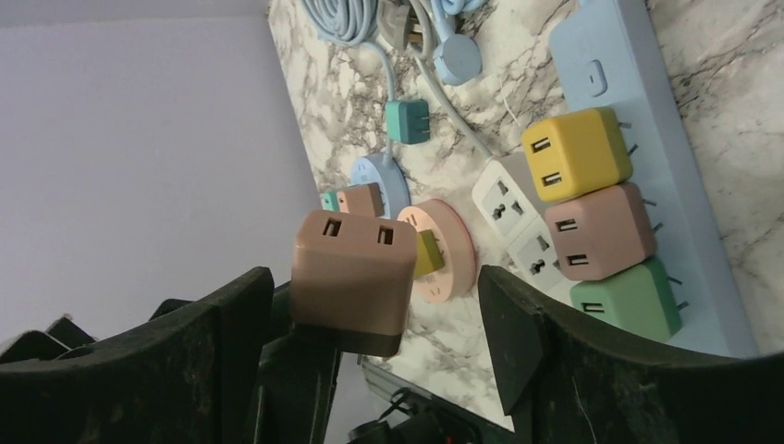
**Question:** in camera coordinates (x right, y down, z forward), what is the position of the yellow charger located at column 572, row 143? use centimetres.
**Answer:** 8.5, -3.8, 19.0

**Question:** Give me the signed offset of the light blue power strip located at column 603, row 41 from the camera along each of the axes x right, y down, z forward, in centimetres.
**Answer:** 10.7, -9.4, 20.3

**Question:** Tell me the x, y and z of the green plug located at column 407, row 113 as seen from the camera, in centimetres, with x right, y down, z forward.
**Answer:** 1.2, -10.8, 38.8

